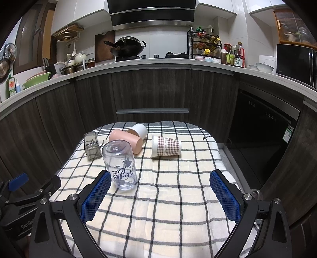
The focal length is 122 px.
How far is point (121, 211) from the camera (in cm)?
23.5
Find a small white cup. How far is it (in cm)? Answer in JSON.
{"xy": [138, 130], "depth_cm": 44.2}
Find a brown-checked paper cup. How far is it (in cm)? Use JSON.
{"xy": [166, 146], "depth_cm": 37.4}
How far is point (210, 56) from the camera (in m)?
0.945
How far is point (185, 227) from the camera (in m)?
0.202
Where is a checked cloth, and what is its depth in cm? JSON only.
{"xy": [168, 208], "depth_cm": 24.7}
